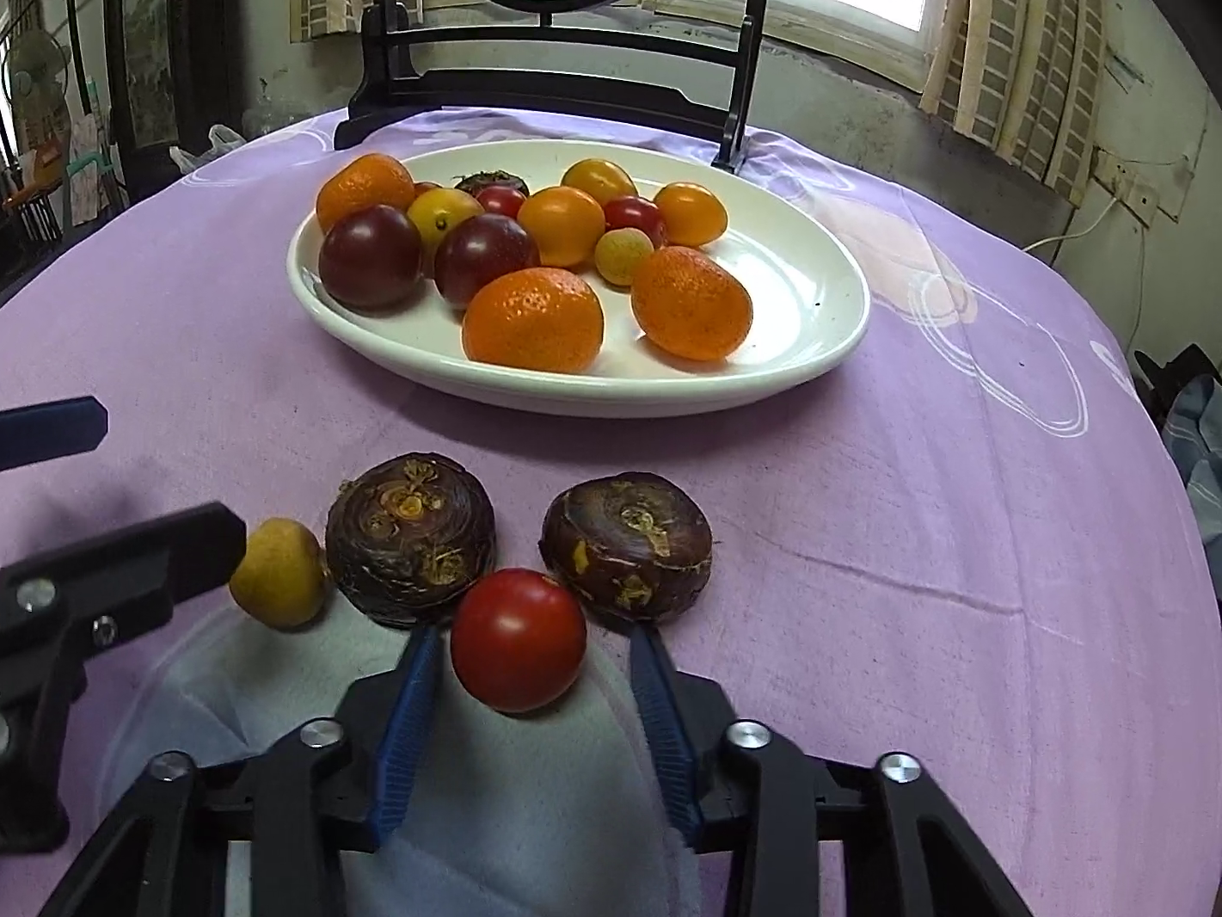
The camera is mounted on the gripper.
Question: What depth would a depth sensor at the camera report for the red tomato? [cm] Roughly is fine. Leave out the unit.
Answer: 10

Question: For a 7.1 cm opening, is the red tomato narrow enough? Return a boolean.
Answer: True

